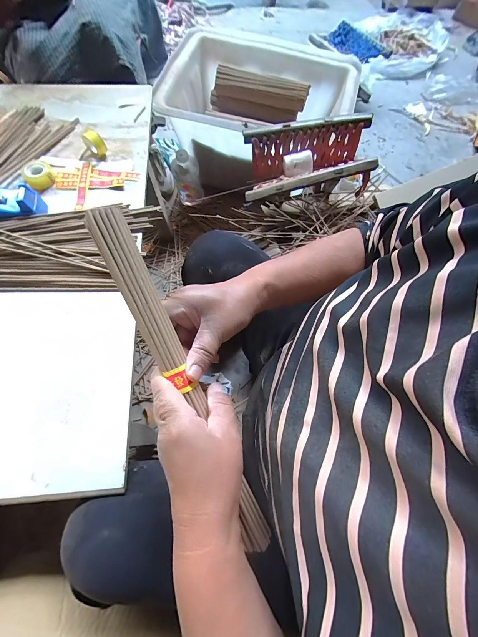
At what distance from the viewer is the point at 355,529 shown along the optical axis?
0.457ft

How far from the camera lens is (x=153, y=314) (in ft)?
0.74

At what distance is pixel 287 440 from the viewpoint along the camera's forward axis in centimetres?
19.8

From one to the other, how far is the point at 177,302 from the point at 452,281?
0.20 meters

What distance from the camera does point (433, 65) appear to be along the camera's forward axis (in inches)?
52.71

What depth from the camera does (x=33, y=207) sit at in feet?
1.47

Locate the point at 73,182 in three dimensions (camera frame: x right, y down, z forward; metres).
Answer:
(-0.304, -0.250, 0.499)

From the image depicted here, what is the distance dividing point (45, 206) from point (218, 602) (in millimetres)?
570

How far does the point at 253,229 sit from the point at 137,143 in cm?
31.7

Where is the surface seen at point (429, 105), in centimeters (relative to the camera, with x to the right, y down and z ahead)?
(86.1, -96.3, 123.3)

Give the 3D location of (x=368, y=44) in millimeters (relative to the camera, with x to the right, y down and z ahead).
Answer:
(561, -1185, 1178)

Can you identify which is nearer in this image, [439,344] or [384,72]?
[439,344]

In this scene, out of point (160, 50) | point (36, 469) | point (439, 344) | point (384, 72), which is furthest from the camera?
point (384, 72)

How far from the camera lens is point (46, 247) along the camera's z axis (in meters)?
0.42

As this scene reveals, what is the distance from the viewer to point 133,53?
70.2cm

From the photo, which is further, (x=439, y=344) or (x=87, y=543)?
(x=87, y=543)

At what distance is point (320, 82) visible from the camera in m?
0.94

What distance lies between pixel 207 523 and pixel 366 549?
10.0 centimetres

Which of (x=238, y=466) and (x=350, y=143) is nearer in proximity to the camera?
(x=238, y=466)

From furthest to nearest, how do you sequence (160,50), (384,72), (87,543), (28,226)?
1. (384,72)
2. (160,50)
3. (28,226)
4. (87,543)

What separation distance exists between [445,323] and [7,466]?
0.48m

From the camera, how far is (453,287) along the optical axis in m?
0.16

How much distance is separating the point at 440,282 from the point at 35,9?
106.8 cm
